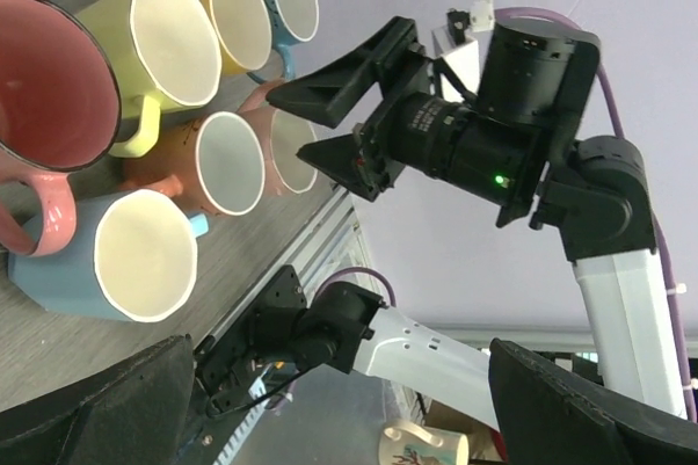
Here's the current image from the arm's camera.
How far is the orange mug at pixel (284, 132) from where the picture was taken?
(A) 31.1cm
(B) 47.3cm
(C) 72.1cm
(D) 20.4cm
-> (B)
Which way is the orange mug at pixel (284, 132) from the gripper, left or right?
(A) left
(B) right
-> (A)
